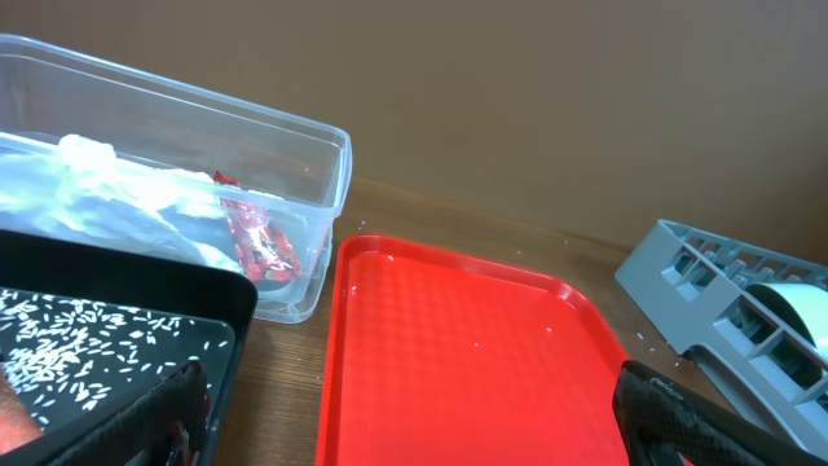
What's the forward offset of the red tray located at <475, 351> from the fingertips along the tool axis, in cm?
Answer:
22.0 cm
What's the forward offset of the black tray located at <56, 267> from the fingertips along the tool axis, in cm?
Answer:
16.4 cm
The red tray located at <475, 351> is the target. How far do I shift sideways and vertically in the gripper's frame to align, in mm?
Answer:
right by 55 mm / down by 187 mm
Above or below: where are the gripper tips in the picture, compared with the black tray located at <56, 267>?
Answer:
below
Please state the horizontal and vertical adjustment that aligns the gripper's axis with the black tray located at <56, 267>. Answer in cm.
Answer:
left by 23.5 cm / down by 6.7 cm
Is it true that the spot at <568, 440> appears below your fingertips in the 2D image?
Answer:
yes
